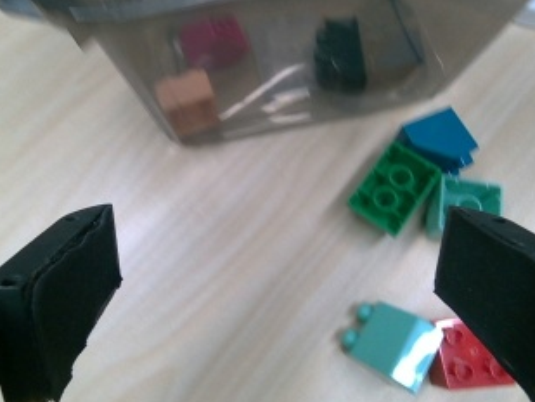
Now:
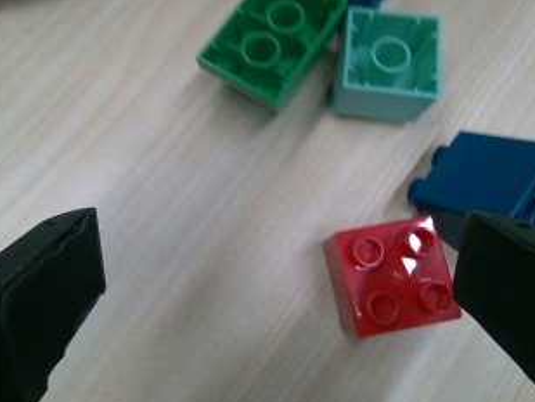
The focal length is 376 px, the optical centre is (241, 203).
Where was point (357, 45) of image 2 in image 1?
[445, 196]
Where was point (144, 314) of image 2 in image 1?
[301, 360]
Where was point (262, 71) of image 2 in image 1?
[385, 212]
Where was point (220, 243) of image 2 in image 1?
[350, 318]
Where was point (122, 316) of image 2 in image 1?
[286, 360]
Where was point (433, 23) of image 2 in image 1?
[498, 189]
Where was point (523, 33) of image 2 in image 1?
out of view
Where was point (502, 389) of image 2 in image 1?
out of view
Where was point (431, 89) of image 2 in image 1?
hidden
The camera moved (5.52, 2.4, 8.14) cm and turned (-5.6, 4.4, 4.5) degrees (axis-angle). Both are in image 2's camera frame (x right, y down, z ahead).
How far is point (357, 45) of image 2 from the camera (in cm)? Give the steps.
Match in image 1: (445, 196)
Lens distortion: small
Corrected for the turn = (445, 196) rotated by (5.6, -4.4, -4.5) degrees = (408, 146)
Disparity in y = 146 − 45 = 101 px
Pixels from centre = 146 − 203 = -57 px
Depth = (focal length × move down − pixels from centre × move ahead) / disparity = (376 × 2.4 − (-57) × 8.14) / 101 = (902.4 − (-463.98)) / 101 = 1366.38 / 101 = 13.5 cm
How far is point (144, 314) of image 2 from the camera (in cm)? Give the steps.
Match in image 1: (301, 360)
Lens distortion: small
Corrected for the turn = (301, 360) rotated by (5.6, -4.4, -4.5) degrees = (280, 313)
Disparity in x = 280 − 144 = 136 px
Pixels from centre = 280 − 241 = 39 px
Depth = (focal length × move right − pixels from centre × move ahead) / disparity = (376 × 5.52 − 39 × 8.14) / 136 = (2075.52 − 317.46) / 136 = 1758.06 / 136 = 12.9 cm
